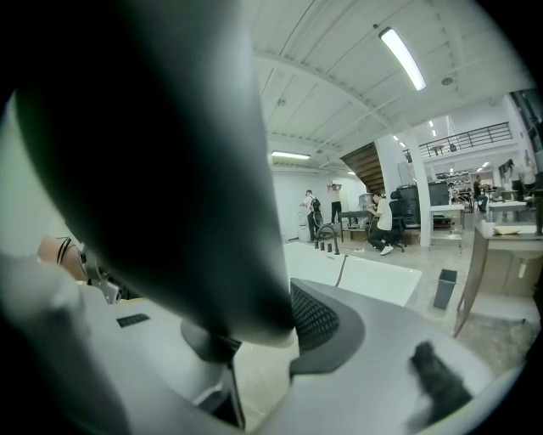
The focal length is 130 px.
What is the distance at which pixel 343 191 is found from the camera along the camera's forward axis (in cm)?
519.1

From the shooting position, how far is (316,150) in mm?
3195

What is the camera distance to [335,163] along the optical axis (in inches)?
185.82

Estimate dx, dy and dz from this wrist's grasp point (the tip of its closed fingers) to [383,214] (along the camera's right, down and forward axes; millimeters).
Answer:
(2298, -106, 2115)

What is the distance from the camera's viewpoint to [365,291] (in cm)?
80.3

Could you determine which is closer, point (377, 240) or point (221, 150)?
point (221, 150)

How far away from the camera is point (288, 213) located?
15.770 ft

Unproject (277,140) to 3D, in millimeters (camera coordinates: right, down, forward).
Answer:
(74, -1860, 2856)

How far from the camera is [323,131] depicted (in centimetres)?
281.0

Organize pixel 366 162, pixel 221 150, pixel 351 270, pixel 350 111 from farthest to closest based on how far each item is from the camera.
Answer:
1. pixel 366 162
2. pixel 350 111
3. pixel 351 270
4. pixel 221 150

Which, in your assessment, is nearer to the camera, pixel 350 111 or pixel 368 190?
pixel 350 111

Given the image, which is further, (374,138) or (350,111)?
(374,138)

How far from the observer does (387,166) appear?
271.7 cm

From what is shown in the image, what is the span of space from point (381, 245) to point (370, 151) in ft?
9.764

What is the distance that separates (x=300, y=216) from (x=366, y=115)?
12.341ft

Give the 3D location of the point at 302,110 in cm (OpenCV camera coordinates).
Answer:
(56.1, -209.2, 207.7)

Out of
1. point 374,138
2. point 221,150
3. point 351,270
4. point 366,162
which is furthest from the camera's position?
point 366,162

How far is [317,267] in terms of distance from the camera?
4.316ft

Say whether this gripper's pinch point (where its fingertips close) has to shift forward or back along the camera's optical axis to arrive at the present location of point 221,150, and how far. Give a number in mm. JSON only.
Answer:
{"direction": "back", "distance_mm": 36}

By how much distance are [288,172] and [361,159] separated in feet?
8.807

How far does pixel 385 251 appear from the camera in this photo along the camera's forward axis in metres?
1.986

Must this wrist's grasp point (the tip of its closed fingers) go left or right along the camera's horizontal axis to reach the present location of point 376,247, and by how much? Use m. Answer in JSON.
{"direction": "right", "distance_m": 2.200}

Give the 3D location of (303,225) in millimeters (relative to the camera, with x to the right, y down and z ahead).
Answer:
(1122, 326, 4822)

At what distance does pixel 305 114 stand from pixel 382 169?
2460 millimetres

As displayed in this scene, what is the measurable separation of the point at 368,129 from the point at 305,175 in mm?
2901

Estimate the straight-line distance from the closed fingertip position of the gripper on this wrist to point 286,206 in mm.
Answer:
4707

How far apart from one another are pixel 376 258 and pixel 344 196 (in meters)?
3.812
